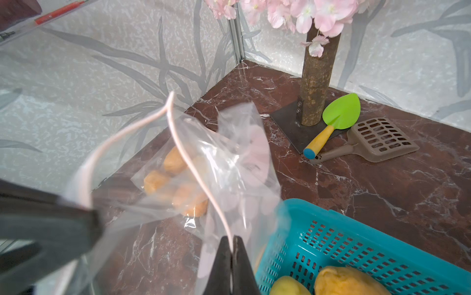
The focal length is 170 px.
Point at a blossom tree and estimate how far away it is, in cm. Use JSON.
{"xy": [319, 76], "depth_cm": 30.7}
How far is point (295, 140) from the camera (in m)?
0.40
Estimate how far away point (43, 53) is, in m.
0.35
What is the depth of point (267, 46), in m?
0.58
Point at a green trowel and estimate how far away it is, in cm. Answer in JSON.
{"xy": [341, 112], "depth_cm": 40.1}
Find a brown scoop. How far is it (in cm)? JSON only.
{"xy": [382, 139], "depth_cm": 33.7}
